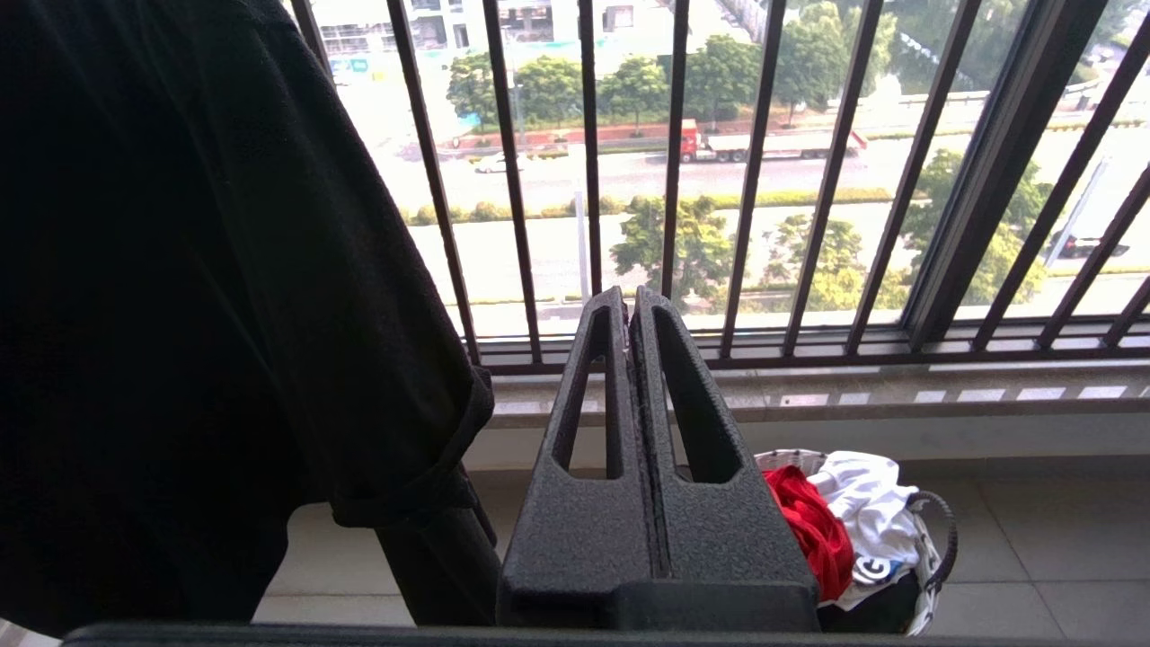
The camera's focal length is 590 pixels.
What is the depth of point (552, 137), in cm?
88.5
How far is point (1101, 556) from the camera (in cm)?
114.1
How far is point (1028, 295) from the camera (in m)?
1.11
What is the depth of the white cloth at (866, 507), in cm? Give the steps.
Actual size ≈ 20.5 cm
Edge pixels: (855, 452), (884, 587)
Size in pixels = sqrt((884 - 855)^2 + (587 - 452)^2) = 138 px
Distance = focal length * actual size / size in pixels = 590 * 20.5 / 138 = 87.6 cm
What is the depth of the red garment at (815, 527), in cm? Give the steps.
Actual size ≈ 19.4 cm
Edge pixels: (788, 466), (844, 590)
Size in pixels = sqrt((844 - 788)^2 + (590 - 466)^2) = 136 px
Distance = focal length * actual size / size in pixels = 590 * 19.4 / 136 = 84.2 cm
